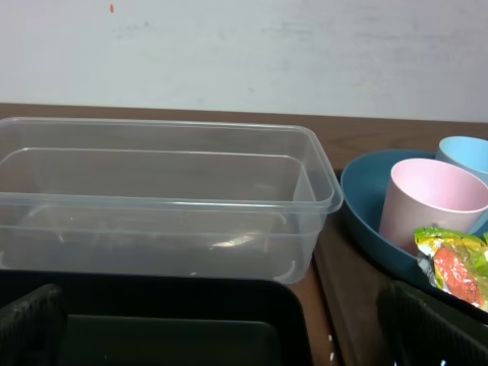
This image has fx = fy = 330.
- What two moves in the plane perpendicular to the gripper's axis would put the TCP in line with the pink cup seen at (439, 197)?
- right: 19.5 cm / down: 7.0 cm
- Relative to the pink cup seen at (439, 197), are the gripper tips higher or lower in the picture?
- lower
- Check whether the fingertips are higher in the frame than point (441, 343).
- yes
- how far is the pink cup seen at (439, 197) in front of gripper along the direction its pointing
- about 19.0 cm
